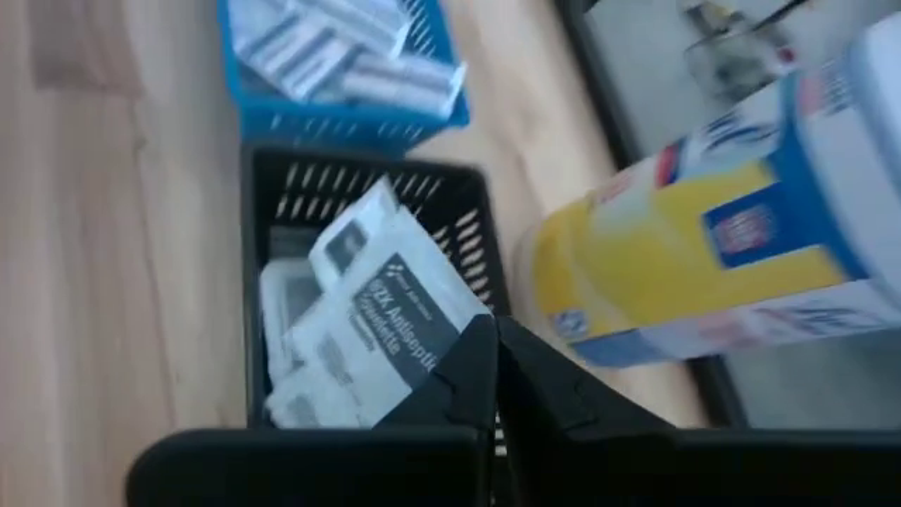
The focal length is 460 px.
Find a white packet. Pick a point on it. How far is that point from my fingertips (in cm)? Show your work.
Where the fingertips would meet: at (498, 335), depth ≈ 10.9 cm
White packet: at (368, 216), depth ≈ 19.6 cm
Forward = object depth − fingertip depth = 19.6 − 10.9 = 8.7 cm
Right of the fingertips ≈ -4.7 cm
Down from the fingertips ≈ -3.6 cm
Straight-line distance = √(forward² + right² + down²) = √(8.7² + (-4.7)² + (-3.6)²) = 10.5 cm
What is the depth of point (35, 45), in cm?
19.5
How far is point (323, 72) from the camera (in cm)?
21.1
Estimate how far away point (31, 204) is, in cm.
17.6
